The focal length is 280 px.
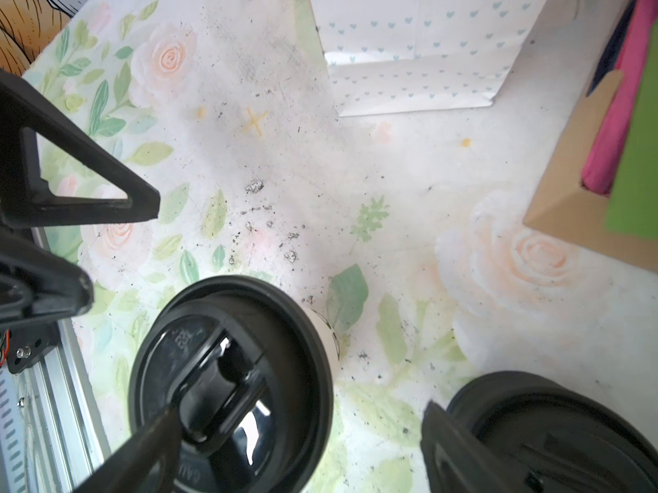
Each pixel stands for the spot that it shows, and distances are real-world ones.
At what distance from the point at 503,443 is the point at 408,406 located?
64 mm

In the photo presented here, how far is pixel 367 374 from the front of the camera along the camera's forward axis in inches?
7.87

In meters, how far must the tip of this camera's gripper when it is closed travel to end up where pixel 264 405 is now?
0.01

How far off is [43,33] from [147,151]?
0.32 metres

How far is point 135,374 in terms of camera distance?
0.333 feet

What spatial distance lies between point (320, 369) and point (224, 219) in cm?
18.6

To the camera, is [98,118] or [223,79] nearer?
[223,79]

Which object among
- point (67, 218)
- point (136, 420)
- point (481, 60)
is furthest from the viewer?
point (481, 60)

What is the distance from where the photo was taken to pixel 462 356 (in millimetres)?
191

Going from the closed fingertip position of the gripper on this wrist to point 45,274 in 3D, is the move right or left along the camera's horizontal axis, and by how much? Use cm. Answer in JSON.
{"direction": "left", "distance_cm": 6.8}

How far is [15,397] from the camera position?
0.26 m

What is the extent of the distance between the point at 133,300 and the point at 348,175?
9.21 inches

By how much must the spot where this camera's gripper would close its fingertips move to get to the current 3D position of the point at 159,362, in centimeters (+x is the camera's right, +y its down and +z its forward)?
(-5.6, -1.2, 1.0)

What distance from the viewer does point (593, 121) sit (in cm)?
15.8

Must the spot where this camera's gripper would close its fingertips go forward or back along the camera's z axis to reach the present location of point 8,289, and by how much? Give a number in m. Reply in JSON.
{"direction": "back", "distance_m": 0.023}

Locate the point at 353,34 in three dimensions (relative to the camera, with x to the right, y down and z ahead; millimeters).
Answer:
(13, -113, 166)

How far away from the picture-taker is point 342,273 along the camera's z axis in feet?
0.71

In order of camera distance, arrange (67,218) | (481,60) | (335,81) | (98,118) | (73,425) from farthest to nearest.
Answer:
(98,118), (73,425), (335,81), (481,60), (67,218)

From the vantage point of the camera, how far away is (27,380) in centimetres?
26.2

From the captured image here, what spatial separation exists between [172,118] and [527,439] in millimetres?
363

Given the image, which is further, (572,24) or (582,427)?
(572,24)

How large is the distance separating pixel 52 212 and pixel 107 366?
0.629 feet

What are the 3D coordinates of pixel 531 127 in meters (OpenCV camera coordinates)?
(0.136, -0.075, 0.209)

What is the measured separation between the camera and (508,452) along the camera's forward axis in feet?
0.44

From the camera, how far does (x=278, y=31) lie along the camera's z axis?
0.27m

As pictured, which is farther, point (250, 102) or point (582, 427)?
point (250, 102)

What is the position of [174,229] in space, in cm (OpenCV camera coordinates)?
(-15.2, -1.5, 25.8)
